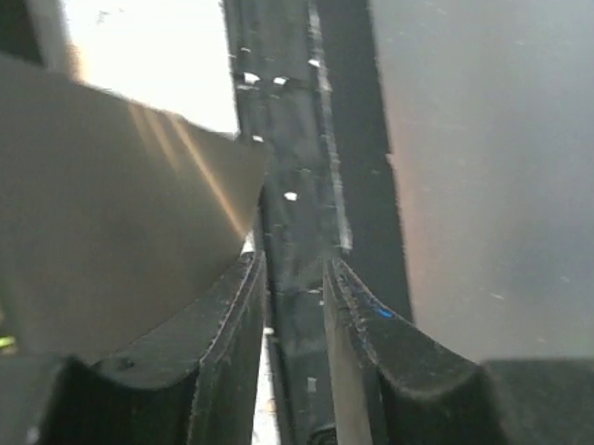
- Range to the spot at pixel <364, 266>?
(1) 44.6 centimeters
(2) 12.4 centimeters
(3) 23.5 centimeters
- 1
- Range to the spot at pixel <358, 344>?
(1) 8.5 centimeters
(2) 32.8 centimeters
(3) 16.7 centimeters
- 1
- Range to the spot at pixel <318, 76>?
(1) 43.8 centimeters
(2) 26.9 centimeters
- 1
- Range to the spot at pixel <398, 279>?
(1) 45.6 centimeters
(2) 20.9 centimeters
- 1
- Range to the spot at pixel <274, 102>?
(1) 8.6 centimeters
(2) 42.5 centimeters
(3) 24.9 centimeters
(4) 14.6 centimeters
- 2
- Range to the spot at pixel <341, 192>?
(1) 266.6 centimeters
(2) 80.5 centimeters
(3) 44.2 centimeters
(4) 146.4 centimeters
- 3
